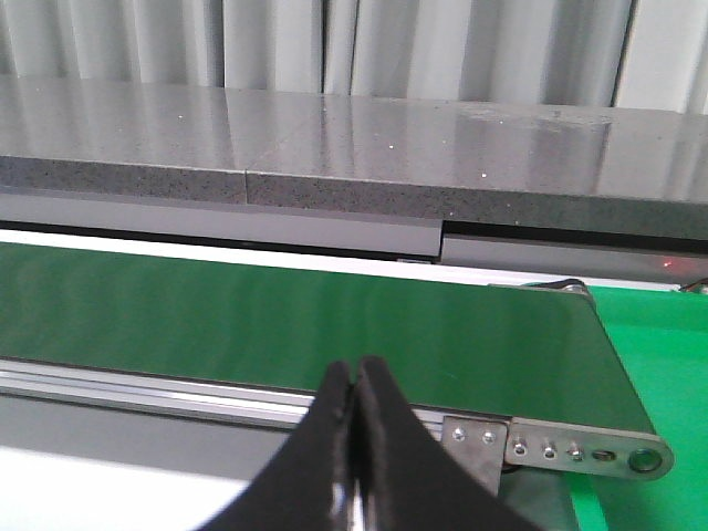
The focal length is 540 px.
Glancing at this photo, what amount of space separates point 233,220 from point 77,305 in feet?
0.891

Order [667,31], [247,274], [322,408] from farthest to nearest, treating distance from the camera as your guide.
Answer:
[667,31] > [247,274] > [322,408]

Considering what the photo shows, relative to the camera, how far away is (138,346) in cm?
33.7

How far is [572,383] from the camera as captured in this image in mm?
318

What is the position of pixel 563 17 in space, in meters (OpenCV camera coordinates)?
(0.422, -0.467, 1.090)

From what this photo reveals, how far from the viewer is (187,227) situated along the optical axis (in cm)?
64.8

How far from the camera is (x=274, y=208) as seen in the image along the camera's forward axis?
0.624m

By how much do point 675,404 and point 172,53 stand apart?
1185 mm

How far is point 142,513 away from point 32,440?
104 mm

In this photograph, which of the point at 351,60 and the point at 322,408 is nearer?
the point at 322,408

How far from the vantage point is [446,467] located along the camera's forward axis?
7.4cm

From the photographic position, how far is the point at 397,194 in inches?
23.12

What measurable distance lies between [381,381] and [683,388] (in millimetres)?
419

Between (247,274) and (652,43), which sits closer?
(247,274)

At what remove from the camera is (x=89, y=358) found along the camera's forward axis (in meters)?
0.325

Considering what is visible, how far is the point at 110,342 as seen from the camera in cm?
34.1

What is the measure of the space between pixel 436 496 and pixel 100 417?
14.62 inches

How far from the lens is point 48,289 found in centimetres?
40.2

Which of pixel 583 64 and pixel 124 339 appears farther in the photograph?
pixel 583 64

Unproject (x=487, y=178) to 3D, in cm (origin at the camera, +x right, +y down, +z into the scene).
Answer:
(15.2, -8.2, 60.8)

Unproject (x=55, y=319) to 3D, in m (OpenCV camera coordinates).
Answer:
(-0.195, 0.044, 0.364)

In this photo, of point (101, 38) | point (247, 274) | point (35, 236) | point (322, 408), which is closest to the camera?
point (322, 408)

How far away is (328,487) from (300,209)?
55.7 centimetres
